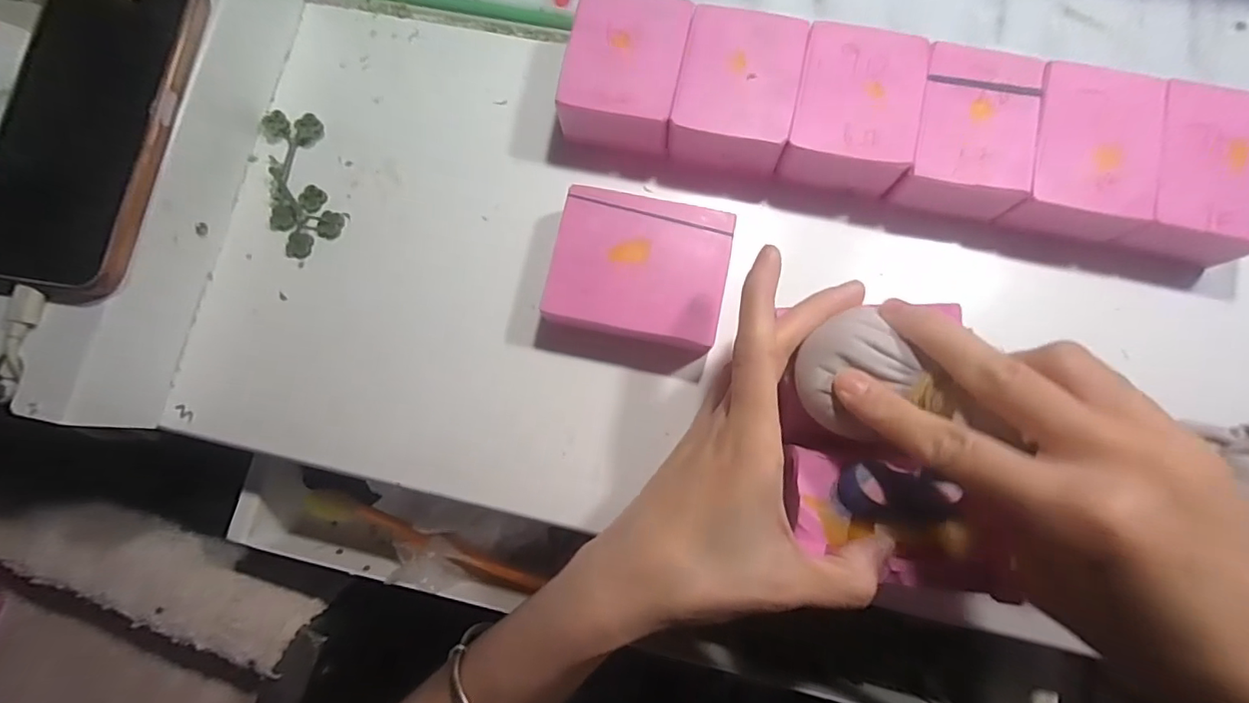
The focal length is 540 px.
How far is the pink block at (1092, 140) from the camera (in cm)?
25.6
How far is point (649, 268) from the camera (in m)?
0.249
